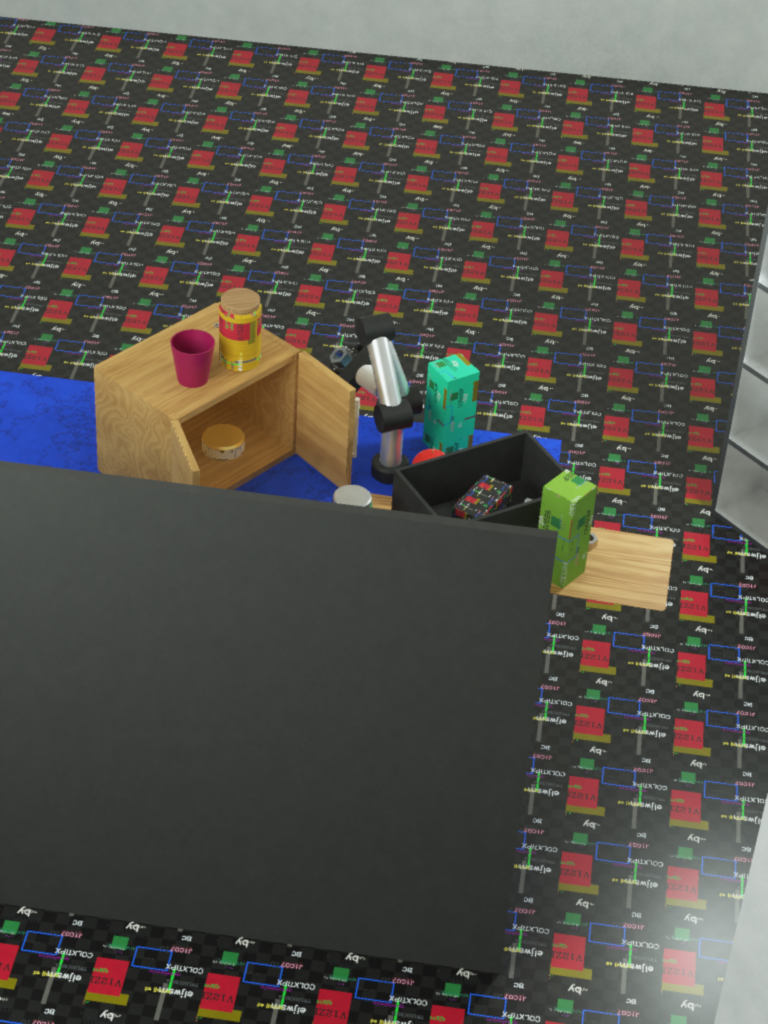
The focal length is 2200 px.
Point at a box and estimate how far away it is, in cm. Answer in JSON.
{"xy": [570, 521], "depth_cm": 405.1}
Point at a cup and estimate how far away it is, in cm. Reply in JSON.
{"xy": [192, 356], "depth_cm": 410.6}
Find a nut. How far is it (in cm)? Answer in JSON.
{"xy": [340, 357], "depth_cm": 456.1}
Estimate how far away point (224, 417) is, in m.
4.492
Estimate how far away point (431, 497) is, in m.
4.302
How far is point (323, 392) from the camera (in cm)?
426.1
